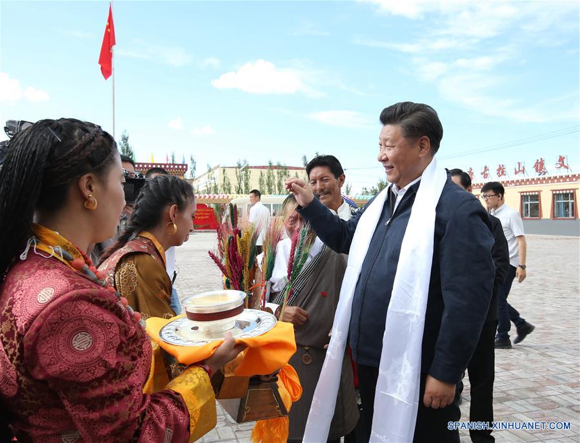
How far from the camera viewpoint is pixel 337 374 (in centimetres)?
225

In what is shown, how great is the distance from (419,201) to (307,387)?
132cm

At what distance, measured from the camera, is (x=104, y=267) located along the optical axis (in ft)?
6.19

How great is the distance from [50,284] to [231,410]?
39.8 inches

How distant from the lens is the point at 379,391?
202 cm

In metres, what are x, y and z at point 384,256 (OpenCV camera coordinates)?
(0.51, 0.18, 2.15)

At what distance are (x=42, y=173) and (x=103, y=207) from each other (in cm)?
20

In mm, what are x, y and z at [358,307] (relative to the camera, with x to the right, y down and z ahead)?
(367, 463, 2168)

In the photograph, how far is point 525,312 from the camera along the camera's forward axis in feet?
22.6

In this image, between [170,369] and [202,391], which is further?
[170,369]

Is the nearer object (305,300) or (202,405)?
(202,405)

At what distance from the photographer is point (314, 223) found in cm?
248

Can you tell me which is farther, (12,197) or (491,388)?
(491,388)

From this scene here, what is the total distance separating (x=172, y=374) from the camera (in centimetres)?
160

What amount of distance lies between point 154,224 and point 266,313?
2.90 feet

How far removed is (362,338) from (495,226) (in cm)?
211

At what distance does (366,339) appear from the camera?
2.13 m

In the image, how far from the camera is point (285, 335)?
4.55 feet

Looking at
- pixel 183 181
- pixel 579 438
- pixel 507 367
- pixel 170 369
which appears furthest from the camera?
pixel 507 367

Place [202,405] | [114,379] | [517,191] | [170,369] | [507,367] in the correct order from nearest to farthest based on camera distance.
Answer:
[114,379] → [202,405] → [170,369] → [507,367] → [517,191]

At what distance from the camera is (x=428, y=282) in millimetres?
1955

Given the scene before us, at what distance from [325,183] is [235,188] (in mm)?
42762

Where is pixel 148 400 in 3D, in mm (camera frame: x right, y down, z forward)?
(-388, 487, 1103)
